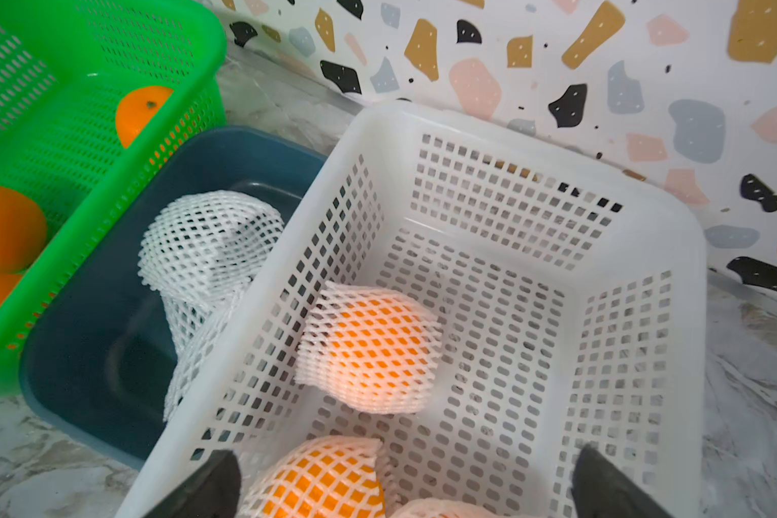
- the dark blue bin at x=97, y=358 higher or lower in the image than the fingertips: Higher
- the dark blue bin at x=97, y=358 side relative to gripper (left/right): Left
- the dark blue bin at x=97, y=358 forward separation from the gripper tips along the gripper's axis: 6in
